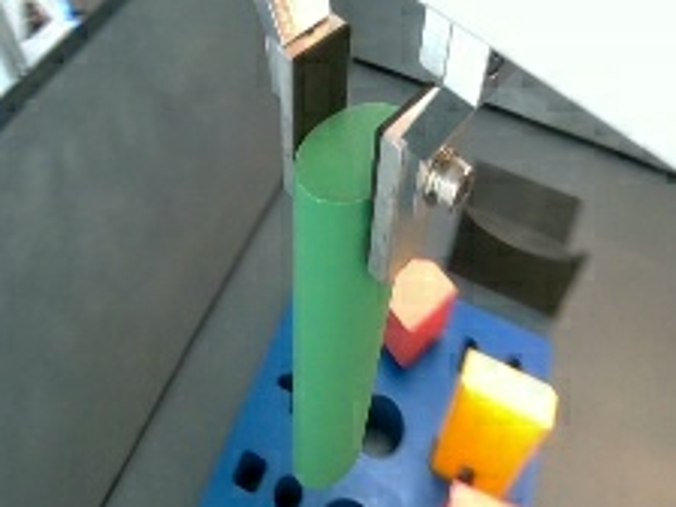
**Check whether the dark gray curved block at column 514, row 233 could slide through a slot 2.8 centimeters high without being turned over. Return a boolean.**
False

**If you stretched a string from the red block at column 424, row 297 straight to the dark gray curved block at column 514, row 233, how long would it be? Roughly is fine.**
21 centimeters.

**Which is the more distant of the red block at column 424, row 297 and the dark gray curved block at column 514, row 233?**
The dark gray curved block.

